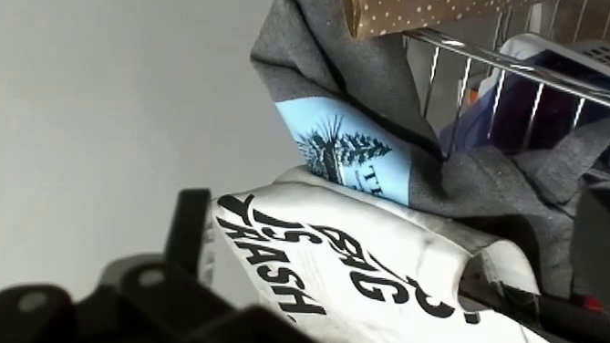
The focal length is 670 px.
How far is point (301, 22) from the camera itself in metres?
0.517

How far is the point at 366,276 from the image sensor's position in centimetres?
58.2

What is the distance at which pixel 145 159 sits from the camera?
0.897m

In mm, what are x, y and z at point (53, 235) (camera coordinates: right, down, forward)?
(-318, 81, 832)

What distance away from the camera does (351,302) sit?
63.6cm

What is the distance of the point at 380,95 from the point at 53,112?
450 mm

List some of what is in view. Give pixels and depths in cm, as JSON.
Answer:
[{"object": "gray bag", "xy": [350, 46], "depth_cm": 51.4}]

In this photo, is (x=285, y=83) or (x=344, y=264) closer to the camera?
(x=285, y=83)

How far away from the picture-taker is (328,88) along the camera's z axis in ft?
1.717

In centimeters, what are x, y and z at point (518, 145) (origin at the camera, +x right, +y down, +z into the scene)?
(15.6, -1.9, 49.9)

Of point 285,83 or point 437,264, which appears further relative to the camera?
point 285,83

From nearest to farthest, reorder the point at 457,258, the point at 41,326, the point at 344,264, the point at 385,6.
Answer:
the point at 41,326 → the point at 457,258 → the point at 385,6 → the point at 344,264

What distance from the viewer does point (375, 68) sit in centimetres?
51.5

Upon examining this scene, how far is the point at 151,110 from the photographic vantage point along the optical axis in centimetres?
88.2

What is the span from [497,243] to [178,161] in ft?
1.897

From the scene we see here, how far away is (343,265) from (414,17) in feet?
0.723

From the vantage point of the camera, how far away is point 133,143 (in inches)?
34.50

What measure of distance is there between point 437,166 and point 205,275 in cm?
36.6
